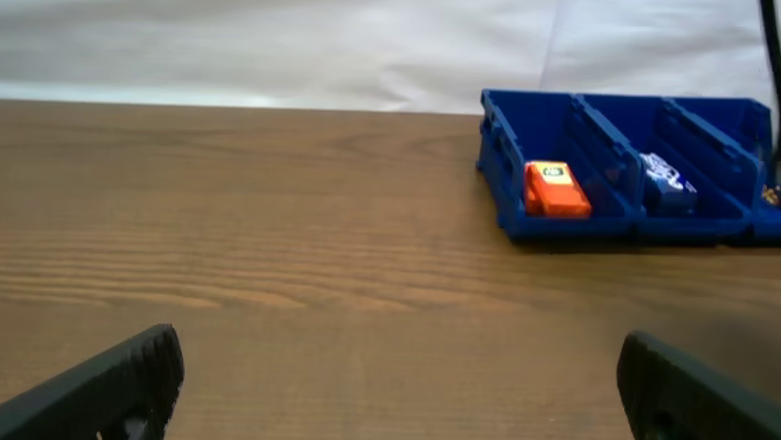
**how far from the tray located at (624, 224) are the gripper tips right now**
32.8 cm

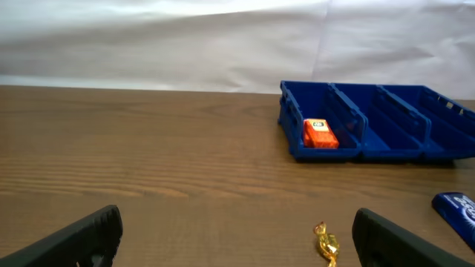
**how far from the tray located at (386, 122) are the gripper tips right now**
44.8 cm

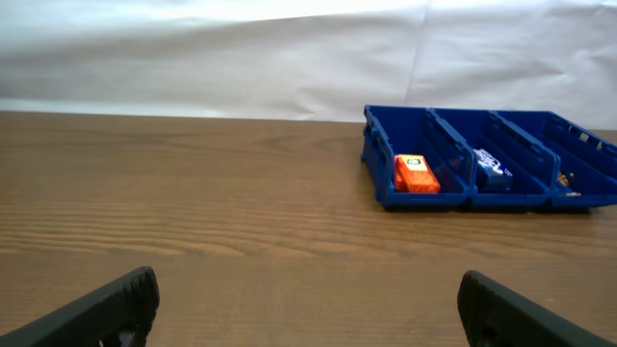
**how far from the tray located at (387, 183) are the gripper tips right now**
28.8 cm

